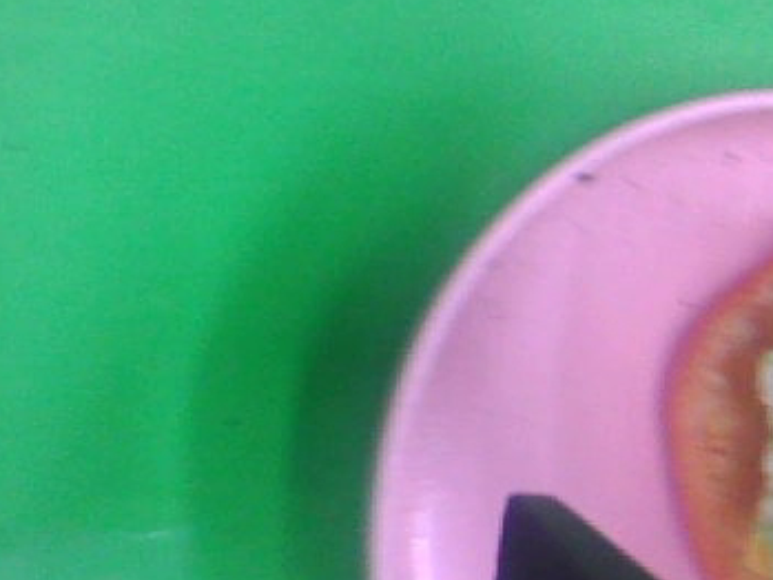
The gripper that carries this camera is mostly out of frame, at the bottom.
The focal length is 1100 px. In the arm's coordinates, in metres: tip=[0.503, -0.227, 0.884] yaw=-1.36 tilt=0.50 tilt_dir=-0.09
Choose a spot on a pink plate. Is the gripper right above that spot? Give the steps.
Pink plate: at (530, 384)
Going straight down, the gripper lands at: (126, 483)
Offset right in the picture: about 0.089 m
Offset up in the picture: about 0.022 m
Picture right, in the arm's axes = (cos(yaw), sin(yaw)) = (cos(-1.36), sin(-1.36)) = (0.209, -0.978)
Picture up, in the arm's axes = (-sin(yaw), cos(yaw)) = (0.978, 0.209)
Move = offset right * picture right + offset up * picture up = 0.089 * (0.209, -0.978) + 0.022 * (0.978, 0.209) = (0.040, -0.082) m
Goal = tip + move = (0.503, -0.227) + (0.040, -0.082) = (0.543, -0.309) m
Distance to move = sqrt(0.040^2 + (-0.082)^2) = 0.091 m
Lined up (within 0.02 m)? 0.091 >= 0.02, so no
